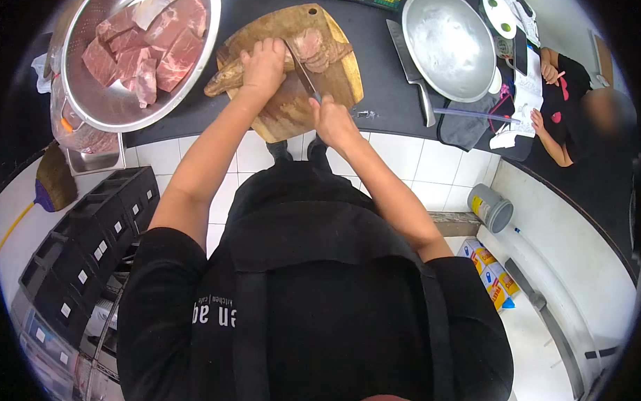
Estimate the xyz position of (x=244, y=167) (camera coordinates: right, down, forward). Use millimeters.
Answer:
(-481, -211, 1292)

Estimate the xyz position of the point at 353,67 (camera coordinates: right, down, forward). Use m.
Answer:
(0.073, -0.301, 0.414)

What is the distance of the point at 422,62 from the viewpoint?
430mm

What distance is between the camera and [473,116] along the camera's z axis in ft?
1.619

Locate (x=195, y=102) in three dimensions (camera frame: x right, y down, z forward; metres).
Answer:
(-0.310, -0.247, 0.426)

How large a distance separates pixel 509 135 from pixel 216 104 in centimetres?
95.1

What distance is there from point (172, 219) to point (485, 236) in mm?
2061

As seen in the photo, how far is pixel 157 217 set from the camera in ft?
0.655

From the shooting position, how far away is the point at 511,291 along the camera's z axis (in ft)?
3.395

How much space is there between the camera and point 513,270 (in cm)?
110.4

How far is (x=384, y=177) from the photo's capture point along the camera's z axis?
32.1cm

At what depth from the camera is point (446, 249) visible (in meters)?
0.296

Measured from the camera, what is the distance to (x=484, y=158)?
4.933 feet

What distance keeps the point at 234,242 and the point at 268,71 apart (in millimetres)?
296

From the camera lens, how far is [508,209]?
1.311 metres

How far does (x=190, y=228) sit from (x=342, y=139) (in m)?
0.260

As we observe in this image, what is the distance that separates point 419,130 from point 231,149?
47.5cm

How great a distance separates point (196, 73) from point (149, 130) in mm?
282
